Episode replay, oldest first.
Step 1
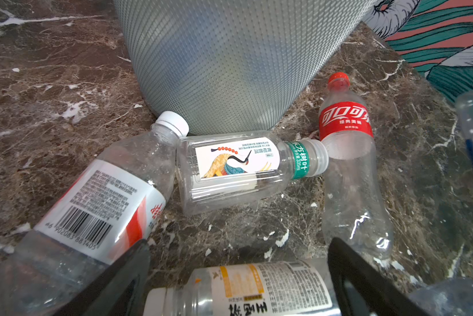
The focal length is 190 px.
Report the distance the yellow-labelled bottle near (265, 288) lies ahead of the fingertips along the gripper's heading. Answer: 1.4 centimeters.
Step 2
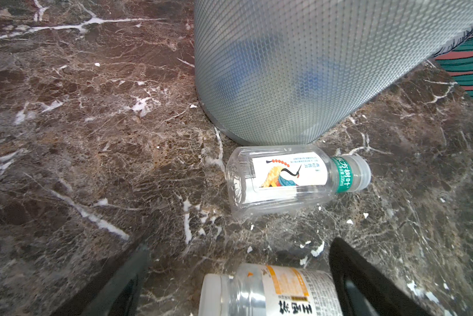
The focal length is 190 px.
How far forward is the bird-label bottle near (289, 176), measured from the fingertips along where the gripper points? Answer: 8.2 centimeters.
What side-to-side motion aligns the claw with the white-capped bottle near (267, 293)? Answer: Right 2.3 centimeters.
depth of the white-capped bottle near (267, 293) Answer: 13.7 centimeters.
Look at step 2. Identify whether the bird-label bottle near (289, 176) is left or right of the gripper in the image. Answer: Right.
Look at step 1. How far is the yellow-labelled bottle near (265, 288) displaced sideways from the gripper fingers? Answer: Right 2.0 centimeters.
